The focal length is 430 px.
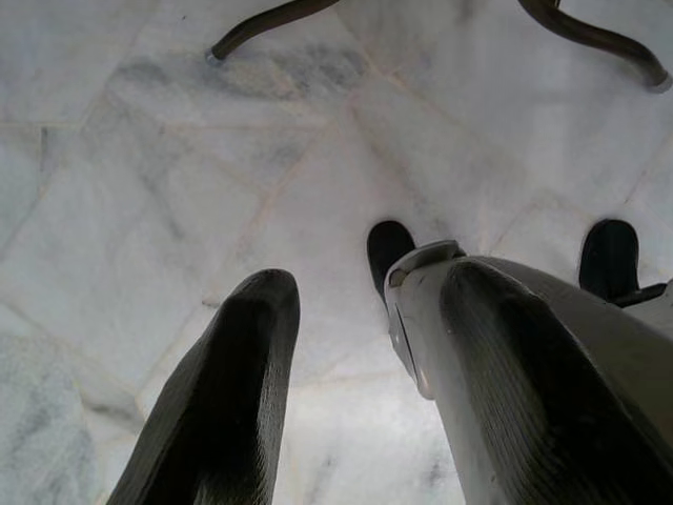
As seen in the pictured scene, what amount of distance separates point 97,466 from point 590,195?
0.895 m

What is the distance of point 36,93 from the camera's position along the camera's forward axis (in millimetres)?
697

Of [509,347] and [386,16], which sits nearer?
[509,347]

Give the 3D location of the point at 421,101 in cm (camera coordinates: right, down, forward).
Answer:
(12.2, -22.8, 64.2)

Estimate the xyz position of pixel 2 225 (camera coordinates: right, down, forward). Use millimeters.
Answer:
(-563, -47, 710)

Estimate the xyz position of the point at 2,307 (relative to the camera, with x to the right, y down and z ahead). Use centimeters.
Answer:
(-56.5, 9.0, 71.4)

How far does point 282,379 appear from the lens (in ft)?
0.271

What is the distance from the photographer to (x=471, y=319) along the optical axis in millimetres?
84

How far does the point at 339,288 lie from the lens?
2.159 feet

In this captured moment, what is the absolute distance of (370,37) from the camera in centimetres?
64.3

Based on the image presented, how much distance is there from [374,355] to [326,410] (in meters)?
0.117

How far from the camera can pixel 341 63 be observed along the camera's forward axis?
2.124ft

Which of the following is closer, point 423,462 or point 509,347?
point 509,347

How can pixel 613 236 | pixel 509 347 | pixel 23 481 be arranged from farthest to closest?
pixel 23 481 > pixel 613 236 > pixel 509 347

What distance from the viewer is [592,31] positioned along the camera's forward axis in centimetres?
49.9

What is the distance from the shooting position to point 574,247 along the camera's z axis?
635 mm

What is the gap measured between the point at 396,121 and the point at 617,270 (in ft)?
1.262

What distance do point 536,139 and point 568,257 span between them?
7.15 inches

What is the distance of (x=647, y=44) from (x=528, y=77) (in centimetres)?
17.5

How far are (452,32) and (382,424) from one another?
1.978ft

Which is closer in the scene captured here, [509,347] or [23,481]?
[509,347]

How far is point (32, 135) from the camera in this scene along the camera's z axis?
2.298ft

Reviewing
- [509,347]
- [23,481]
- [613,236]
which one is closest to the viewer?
[509,347]
